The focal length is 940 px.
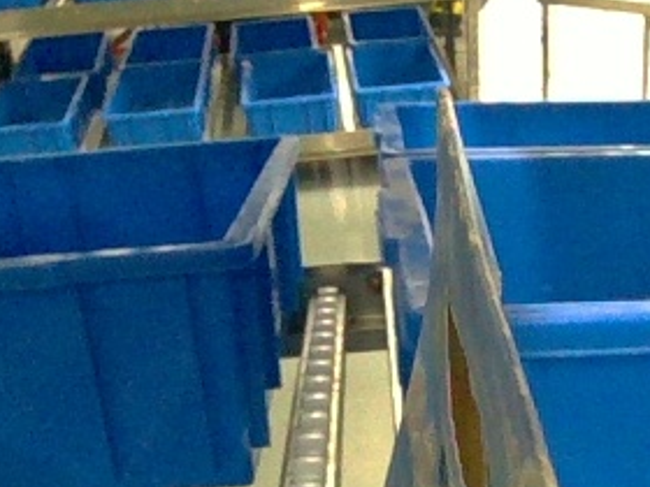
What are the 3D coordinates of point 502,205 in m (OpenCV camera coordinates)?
(0.124, -0.026, 0.646)

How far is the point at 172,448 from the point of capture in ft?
1.993

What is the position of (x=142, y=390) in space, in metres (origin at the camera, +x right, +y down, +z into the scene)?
(-0.112, 0.093, 0.594)

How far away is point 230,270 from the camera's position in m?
0.578

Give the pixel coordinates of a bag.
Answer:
(465, 437)

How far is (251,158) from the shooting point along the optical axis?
95.7 cm

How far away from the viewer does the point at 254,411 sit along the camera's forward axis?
0.630m

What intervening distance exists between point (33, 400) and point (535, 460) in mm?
556

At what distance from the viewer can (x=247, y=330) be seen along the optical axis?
0.608 meters

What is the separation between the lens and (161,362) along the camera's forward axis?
58.8 centimetres

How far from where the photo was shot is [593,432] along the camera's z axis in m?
0.332

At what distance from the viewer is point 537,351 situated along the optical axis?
0.319 meters

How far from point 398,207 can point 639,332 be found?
24.7cm

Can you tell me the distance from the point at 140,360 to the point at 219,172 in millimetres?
398
